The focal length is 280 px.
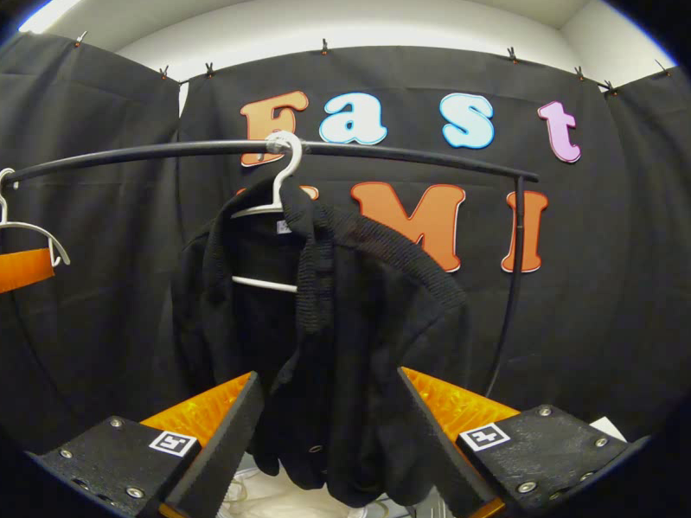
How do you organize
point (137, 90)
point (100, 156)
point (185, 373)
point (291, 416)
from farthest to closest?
point (137, 90)
point (185, 373)
point (291, 416)
point (100, 156)

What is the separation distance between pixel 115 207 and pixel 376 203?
105.0 centimetres

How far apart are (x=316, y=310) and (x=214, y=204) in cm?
102.2

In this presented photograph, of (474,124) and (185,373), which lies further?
(474,124)

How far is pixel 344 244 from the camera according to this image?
11.12 inches

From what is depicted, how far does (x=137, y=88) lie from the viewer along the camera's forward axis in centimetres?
75.8

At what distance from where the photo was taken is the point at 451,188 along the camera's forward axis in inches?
34.30

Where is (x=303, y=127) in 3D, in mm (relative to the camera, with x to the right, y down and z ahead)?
(-158, -596, 978)

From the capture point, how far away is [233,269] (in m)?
0.37

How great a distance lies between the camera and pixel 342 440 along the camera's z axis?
300 mm

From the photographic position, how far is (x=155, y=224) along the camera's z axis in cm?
99.4

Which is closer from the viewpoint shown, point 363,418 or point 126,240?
point 363,418

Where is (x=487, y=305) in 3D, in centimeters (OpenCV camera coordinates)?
(50.9, 19.3, 88.1)

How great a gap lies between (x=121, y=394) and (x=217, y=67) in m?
1.96

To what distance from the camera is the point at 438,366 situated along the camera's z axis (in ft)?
0.77

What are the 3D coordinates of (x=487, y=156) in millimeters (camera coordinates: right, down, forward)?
(525, -412, 842)

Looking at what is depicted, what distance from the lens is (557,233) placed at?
0.80 metres

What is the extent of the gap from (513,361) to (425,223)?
718mm

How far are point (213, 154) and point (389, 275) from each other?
264mm

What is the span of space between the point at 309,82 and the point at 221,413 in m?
1.28

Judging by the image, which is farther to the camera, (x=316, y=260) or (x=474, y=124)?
(x=474, y=124)

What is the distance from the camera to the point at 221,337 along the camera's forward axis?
0.33 m

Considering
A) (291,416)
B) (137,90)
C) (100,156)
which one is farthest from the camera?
(137,90)
